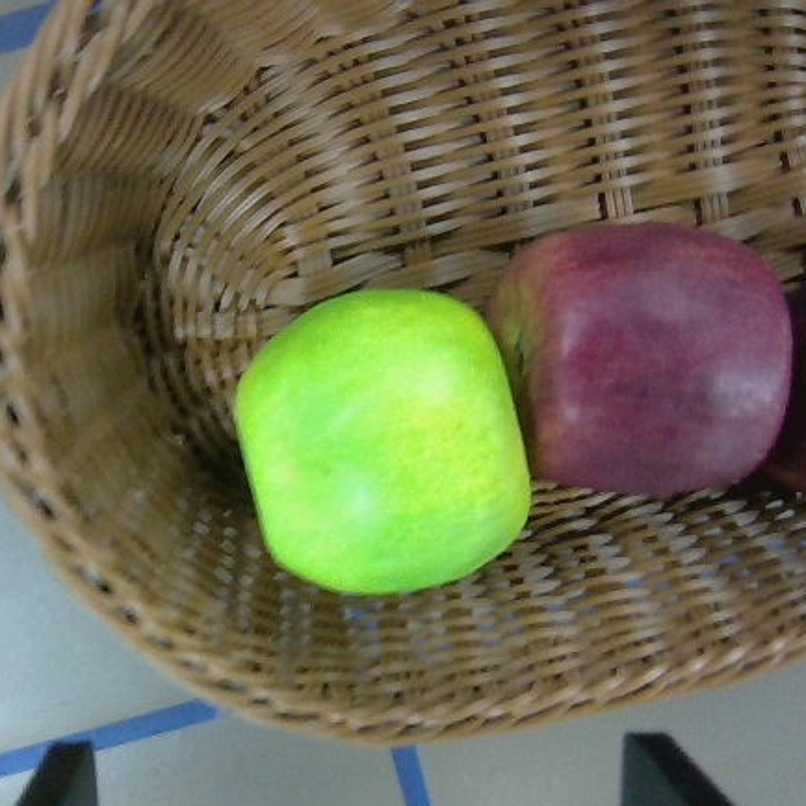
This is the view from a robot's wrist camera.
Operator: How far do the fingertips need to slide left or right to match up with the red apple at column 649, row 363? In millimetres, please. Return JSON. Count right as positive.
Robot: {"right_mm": 76}
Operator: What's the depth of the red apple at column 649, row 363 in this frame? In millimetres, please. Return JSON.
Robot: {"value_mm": 211}
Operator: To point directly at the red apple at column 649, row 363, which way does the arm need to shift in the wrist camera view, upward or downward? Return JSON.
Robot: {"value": "up"}
